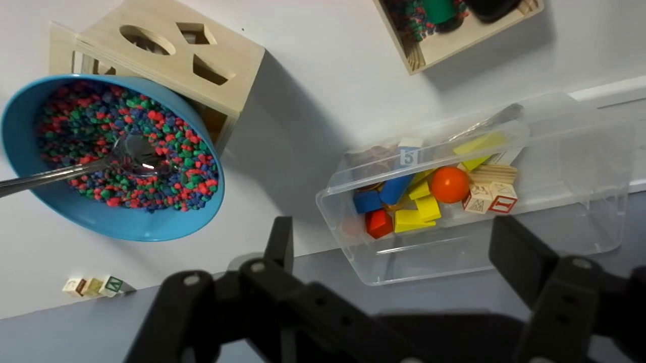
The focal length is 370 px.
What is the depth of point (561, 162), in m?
0.522
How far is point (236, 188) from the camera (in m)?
0.600
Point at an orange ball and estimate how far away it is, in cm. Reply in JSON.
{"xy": [450, 185], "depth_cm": 50.1}
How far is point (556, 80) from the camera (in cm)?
44.8
